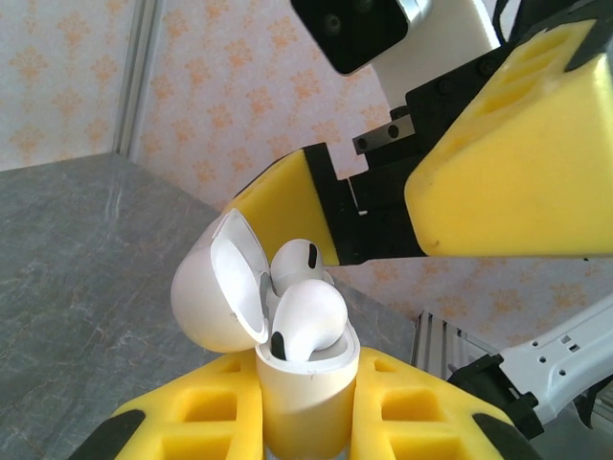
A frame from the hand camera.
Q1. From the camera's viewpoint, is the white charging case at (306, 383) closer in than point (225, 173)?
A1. yes

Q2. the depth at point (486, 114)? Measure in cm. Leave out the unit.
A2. 7.6

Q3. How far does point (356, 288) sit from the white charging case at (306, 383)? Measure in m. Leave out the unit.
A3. 0.708

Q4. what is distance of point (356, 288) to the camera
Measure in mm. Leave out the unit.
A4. 761

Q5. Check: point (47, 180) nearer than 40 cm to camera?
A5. no

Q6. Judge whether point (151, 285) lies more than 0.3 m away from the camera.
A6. yes

